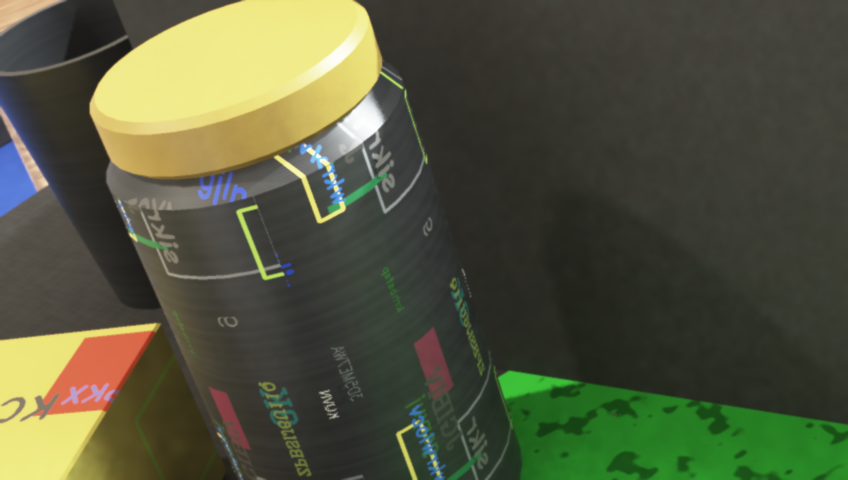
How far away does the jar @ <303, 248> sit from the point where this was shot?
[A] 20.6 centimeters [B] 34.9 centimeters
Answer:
B
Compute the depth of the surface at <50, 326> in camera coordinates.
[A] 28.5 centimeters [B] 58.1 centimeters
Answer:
B
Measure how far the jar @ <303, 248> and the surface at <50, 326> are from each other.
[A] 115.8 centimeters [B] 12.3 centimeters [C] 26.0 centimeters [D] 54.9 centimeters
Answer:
C
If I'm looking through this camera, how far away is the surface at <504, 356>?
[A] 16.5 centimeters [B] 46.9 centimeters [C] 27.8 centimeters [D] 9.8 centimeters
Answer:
B
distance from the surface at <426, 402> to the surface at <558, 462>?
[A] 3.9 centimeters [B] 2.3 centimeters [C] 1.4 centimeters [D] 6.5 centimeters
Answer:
D
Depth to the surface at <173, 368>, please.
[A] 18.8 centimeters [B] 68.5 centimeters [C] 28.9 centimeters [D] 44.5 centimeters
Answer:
D
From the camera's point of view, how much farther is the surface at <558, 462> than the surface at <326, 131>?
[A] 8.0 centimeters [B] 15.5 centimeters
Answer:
A
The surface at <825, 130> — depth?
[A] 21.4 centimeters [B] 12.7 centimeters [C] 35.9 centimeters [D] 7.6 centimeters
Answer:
C
